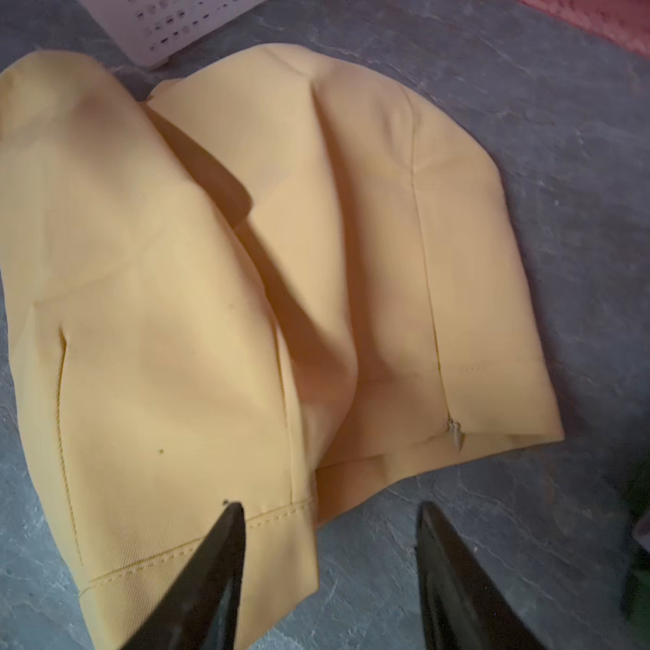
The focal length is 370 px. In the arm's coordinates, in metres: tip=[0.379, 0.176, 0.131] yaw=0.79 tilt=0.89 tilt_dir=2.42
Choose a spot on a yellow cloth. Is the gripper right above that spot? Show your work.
Yellow cloth: at (303, 305)
Going straight down, the gripper lands at: (340, 513)
Offset right in the image ≈ -0.015 m
Offset up in the image ≈ 0.088 m
Image right, in the arm's axes = (cos(yaw), sin(yaw)) = (cos(0.79), sin(0.79)) = (0.704, 0.710)
Image up, in the arm's axes = (-sin(yaw), cos(yaw)) = (-0.710, 0.704)
Move = offset right × image right + offset up × image up = -0.015 × (0.704, 0.710) + 0.088 × (-0.710, 0.704) = (-0.073, 0.051) m
Goal = tip + move = (0.379, 0.176) + (-0.073, 0.051) = (0.306, 0.227) m
Distance to move = √((-0.073)² + 0.051²) = 0.089 m
Lined up (within 0.02 m)? 0.089 ≥ 0.02, so no
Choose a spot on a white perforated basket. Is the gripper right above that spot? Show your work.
White perforated basket: at (151, 28)
Going straight down, the gripper lands at: (340, 513)
Offset right in the image ≈ -0.150 m
Offset up in the image ≈ 0.334 m
Image right, in the arm's axes = (cos(yaw), sin(yaw)) = (cos(0.79), sin(0.79)) = (0.704, 0.710)
Image up, in the arm's axes = (-sin(yaw), cos(yaw)) = (-0.710, 0.704)
Move = offset right × image right + offset up × image up = -0.150 × (0.704, 0.710) + 0.334 × (-0.710, 0.704) = (-0.343, 0.129) m
Goal = tip + move = (0.379, 0.176) + (-0.343, 0.129) = (0.036, 0.305) m
Distance to move = √((-0.343)² + 0.129²) = 0.366 m
Lined up (within 0.02 m)? 0.366 ≥ 0.02, so no
